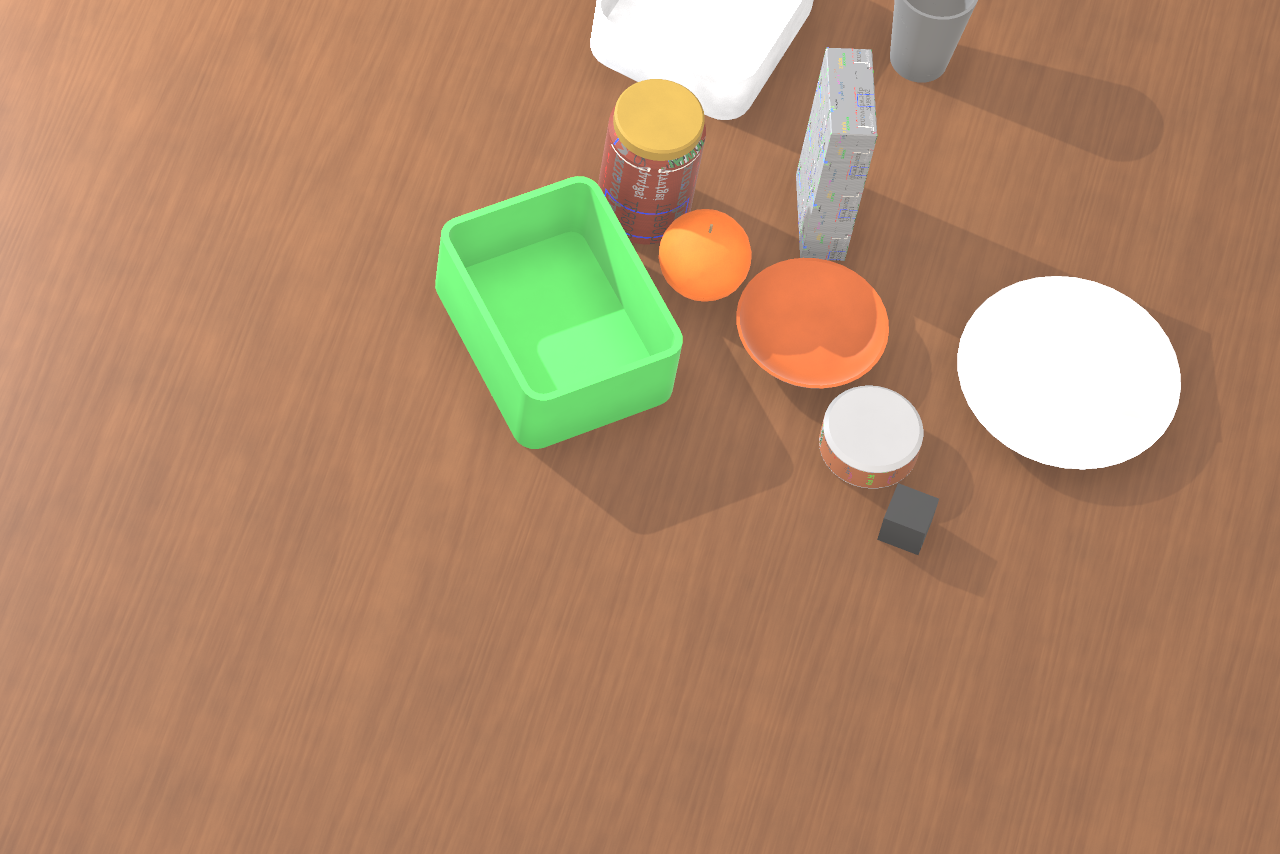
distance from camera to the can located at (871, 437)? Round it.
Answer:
Roughly 12 ft from the viewpoint.
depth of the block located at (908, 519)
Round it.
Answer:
It's about 12 ft away.
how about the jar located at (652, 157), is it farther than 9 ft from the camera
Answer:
Yes.
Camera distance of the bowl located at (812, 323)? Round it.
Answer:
12 ft.
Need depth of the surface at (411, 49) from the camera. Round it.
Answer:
The depth is 13 ft.
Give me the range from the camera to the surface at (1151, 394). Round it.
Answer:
Close to 12 ft.
